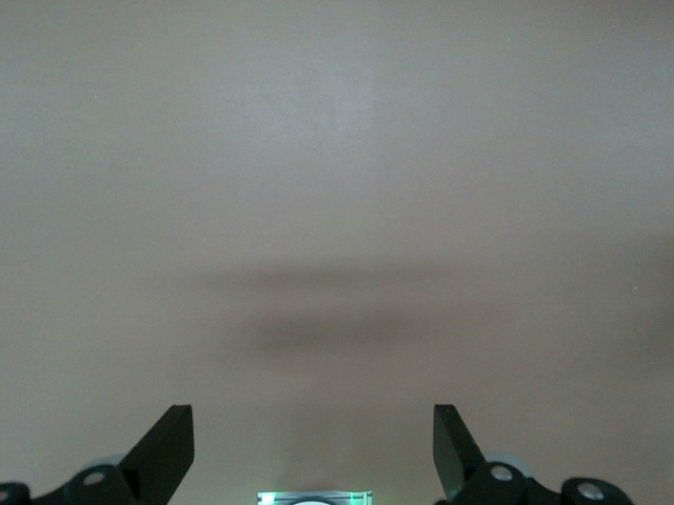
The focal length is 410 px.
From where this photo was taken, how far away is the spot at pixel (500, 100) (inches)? About 22.5 in.
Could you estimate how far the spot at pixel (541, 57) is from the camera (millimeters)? It's 561 mm away.
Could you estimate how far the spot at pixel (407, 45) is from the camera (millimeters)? 552 mm or so.
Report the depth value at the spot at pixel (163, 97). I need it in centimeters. 55.5 cm or so.
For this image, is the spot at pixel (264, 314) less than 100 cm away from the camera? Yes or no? Yes.
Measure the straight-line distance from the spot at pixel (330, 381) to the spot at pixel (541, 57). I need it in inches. My estimate is 22.3 in.
